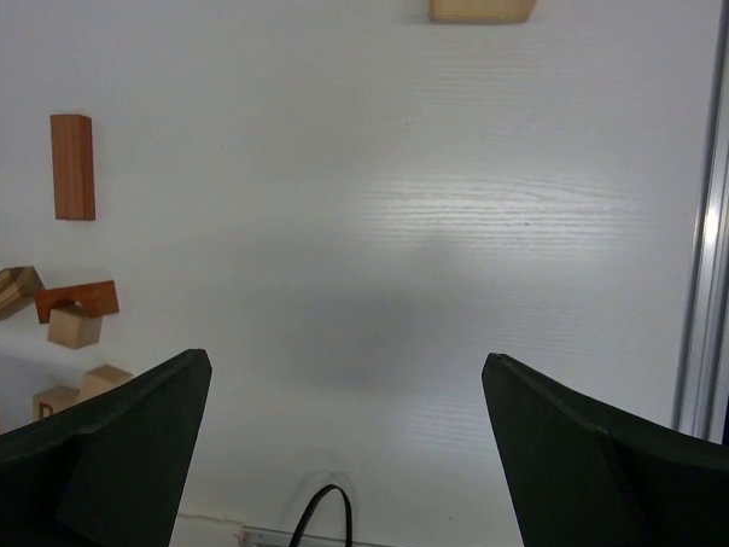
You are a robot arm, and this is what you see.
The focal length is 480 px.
### How far forward is the tan cube at (73,331), measured from the fingertips along where the gripper points?
16.5 cm

### What's the sideways correction so the jaws line up with the tan cube at (73,331)?
23.7 cm left

